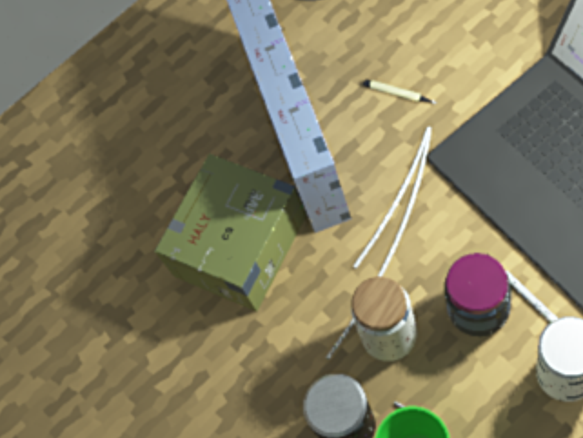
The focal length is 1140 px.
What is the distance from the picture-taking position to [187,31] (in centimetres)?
170.6

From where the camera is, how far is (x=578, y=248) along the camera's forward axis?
57.26 inches

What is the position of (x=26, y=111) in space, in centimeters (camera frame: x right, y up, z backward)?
(-39.0, 15.8, -169.9)

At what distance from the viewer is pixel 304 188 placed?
141.5cm

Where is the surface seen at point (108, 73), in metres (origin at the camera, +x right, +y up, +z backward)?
(-0.272, 0.216, -1.701)

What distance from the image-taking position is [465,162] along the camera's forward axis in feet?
5.018

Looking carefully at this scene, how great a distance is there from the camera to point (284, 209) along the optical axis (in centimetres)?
146.3

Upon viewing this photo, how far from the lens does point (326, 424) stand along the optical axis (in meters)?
1.323

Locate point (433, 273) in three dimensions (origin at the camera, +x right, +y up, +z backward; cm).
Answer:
(18.5, -7.1, -148.8)

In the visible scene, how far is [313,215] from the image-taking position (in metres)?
1.490

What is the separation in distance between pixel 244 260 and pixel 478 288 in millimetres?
294

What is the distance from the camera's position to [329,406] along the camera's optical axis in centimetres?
133.0

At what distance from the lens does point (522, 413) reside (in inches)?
55.01
